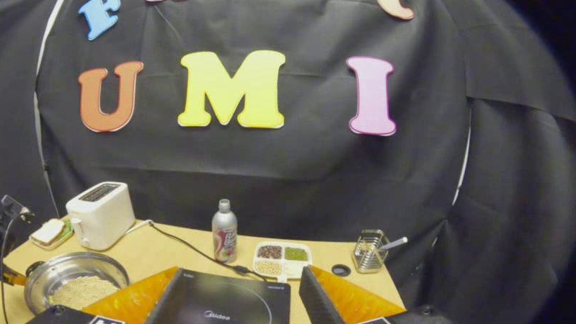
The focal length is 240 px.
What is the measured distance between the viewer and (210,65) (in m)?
0.703

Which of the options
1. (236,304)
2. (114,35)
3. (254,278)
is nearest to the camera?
(236,304)

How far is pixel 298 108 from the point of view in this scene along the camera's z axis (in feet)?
2.406

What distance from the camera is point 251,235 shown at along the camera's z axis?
81.1cm

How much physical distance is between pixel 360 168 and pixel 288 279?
46.6cm

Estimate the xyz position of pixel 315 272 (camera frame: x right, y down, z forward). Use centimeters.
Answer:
(2.1, 7.9, 13.4)

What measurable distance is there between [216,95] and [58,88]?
780 mm

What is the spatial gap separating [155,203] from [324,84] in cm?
77.6

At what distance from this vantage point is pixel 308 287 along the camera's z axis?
126 millimetres

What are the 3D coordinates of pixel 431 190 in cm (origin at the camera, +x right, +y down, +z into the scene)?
(57.1, 10.4, 78.1)

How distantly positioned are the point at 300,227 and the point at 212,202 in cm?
33.2

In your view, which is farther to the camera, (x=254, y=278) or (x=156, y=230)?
(x=156, y=230)

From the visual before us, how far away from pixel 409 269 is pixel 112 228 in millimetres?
1194

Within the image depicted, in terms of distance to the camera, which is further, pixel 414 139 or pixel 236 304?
pixel 414 139

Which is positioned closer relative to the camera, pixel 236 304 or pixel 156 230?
pixel 236 304

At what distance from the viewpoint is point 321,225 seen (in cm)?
81.0

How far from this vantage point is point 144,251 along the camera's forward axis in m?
0.527

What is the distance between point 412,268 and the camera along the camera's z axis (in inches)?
33.65

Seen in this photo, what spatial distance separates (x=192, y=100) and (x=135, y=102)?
0.723 ft

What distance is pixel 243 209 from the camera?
788 mm

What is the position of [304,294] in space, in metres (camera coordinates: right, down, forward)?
(0.015, 0.096, 0.130)

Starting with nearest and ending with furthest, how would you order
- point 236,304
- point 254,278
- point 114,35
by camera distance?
point 236,304
point 254,278
point 114,35

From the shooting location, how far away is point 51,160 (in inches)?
25.72
